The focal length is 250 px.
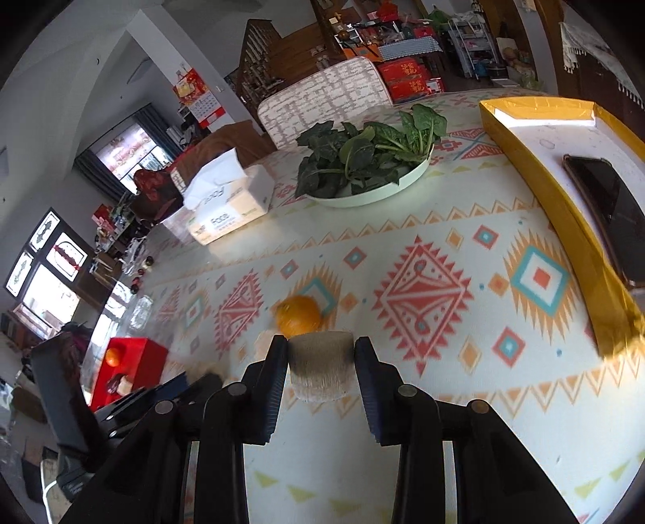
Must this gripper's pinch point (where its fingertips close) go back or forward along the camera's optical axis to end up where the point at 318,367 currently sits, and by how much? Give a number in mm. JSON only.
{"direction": "back", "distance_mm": 20}

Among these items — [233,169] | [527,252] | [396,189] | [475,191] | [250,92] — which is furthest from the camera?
[250,92]

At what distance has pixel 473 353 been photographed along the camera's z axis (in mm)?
122

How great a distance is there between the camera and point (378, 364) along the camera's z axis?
9.3 centimetres

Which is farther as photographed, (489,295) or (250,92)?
(250,92)

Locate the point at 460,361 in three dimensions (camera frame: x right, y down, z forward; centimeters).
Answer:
(8.5, 5.0, 12.4)

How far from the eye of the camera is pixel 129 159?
13.303 feet

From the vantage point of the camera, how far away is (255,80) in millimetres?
2607

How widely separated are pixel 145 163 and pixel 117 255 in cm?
273.0

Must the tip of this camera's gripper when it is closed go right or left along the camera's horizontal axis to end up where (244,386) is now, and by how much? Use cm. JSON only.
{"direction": "left", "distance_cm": 2.7}

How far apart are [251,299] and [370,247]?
13.1cm

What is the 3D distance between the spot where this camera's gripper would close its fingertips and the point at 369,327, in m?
0.054

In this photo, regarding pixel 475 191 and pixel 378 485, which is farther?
pixel 475 191

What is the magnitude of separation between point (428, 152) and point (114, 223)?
4477 millimetres

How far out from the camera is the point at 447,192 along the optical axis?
0.672ft

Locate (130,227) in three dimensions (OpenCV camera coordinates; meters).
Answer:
(-2.989, -0.816, 3.047)

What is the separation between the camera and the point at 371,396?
80mm

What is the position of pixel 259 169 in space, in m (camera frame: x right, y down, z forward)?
(-0.094, -0.173, 0.357)

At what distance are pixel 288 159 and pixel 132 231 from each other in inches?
157.03

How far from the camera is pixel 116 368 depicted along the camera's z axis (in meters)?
0.345

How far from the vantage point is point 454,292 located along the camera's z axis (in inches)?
5.97

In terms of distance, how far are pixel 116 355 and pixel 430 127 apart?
0.594m

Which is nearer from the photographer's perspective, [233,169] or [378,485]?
[378,485]

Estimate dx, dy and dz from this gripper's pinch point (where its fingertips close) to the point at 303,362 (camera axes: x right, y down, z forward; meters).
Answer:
(-0.008, 0.003, -0.017)

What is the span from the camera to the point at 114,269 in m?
3.184

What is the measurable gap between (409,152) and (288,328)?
0.650 feet

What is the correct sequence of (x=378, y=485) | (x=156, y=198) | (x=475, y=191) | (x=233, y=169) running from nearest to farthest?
1. (x=378, y=485)
2. (x=475, y=191)
3. (x=233, y=169)
4. (x=156, y=198)
